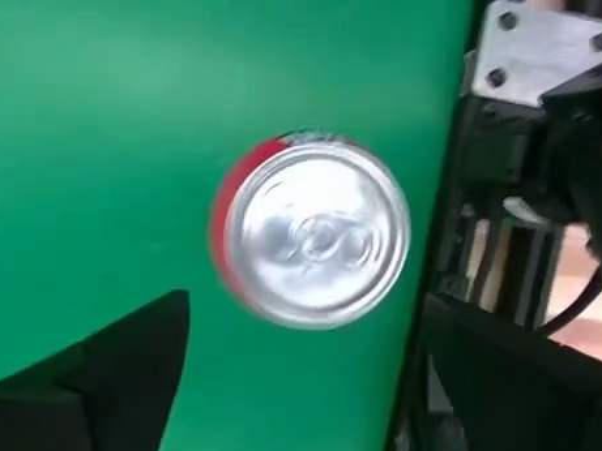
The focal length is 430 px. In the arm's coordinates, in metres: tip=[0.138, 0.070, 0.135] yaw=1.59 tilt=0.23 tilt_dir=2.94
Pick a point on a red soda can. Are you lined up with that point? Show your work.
Red soda can: at (312, 235)
Going straight down, the gripper lands at: (304, 294)
Offset right in the picture ≈ 0.002 m
Offset up in the picture ≈ 0.017 m
Picture right, in the arm's axes = (cos(yaw), sin(yaw)) = (cos(1.59), sin(1.59)) = (-0.019, 1.000)
Picture up, in the arm's axes = (-sin(yaw), cos(yaw)) = (-1.000, -0.019)
Move = offset right * picture right + offset up * picture up = 0.002 * (-0.019, 1.000) + 0.017 * (-1.000, -0.019) = (-0.017, 0.002) m
Goal = tip + move = (0.138, 0.070) + (-0.017, 0.002) = (0.121, 0.072) m
Length of the move = sqrt((-0.017)^2 + 0.002^2) = 0.017 m
Lined up (within 0.02 m)? 0.017 < 0.02, so yes
